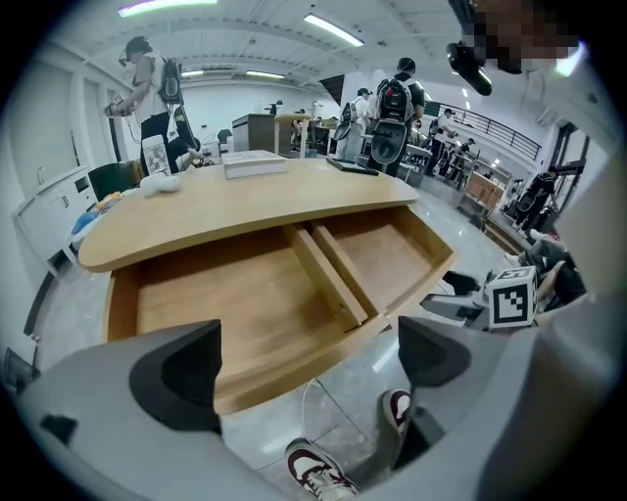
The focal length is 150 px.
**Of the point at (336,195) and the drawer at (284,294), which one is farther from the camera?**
The point at (336,195) lies farther out.

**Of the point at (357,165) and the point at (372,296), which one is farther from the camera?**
The point at (357,165) lies farther out.

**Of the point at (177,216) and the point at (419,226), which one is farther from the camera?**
The point at (419,226) lies farther out.

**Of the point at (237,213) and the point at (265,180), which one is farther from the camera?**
The point at (265,180) lies farther out.

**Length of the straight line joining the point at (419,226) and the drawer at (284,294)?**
Just about 0.421 meters.

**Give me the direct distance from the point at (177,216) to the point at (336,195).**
Estimated: 0.282 meters.

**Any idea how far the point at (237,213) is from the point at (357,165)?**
0.620 meters

